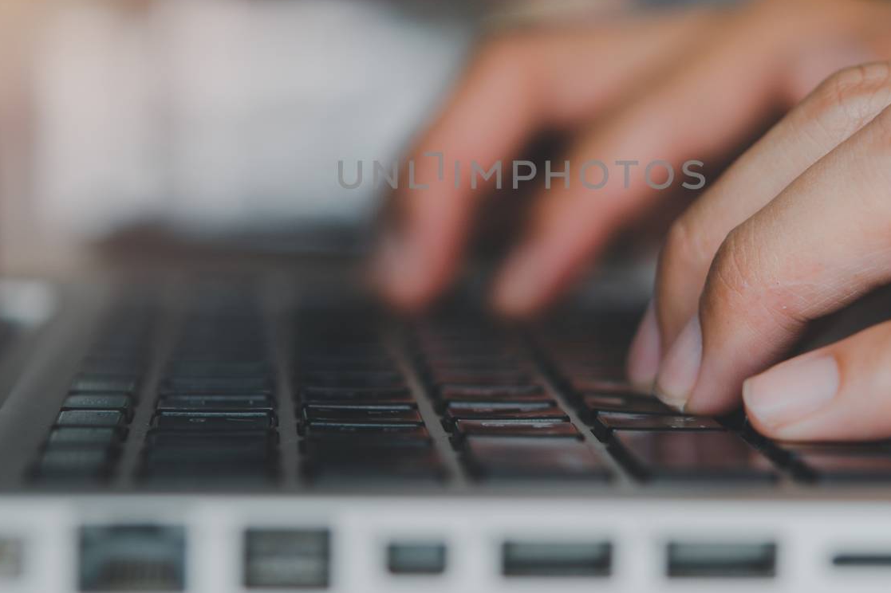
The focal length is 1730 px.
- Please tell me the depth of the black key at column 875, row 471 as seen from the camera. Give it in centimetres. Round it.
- 18 cm.
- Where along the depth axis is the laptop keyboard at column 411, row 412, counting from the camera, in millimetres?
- 204 mm.
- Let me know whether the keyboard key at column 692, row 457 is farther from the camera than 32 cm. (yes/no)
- No.
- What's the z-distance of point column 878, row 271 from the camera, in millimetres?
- 205 mm.
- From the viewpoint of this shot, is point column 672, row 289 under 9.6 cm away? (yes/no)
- No.
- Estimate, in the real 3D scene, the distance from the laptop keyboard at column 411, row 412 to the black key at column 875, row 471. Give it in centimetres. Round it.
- 6 cm.
